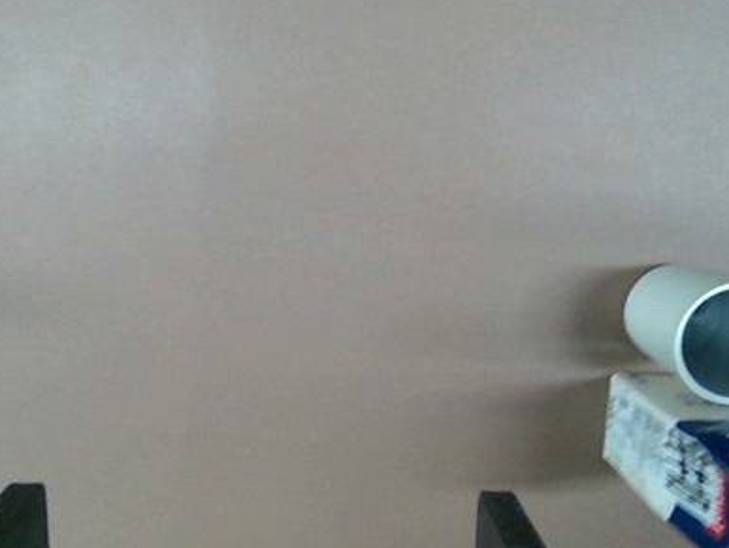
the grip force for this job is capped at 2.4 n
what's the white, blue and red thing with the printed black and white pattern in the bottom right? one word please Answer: box
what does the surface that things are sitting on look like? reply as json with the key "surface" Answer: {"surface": "plain, smooth, beige-brown"}
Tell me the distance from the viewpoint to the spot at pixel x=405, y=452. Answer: 603 mm.
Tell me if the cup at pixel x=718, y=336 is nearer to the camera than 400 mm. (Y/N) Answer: N.
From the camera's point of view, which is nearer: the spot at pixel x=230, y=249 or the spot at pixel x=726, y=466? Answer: The spot at pixel x=726, y=466.
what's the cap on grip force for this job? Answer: the grip force is capped at 2.4 n.
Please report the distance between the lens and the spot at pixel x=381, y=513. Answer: 611 mm.
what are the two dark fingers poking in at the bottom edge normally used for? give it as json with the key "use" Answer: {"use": "gripping and holding objects"}
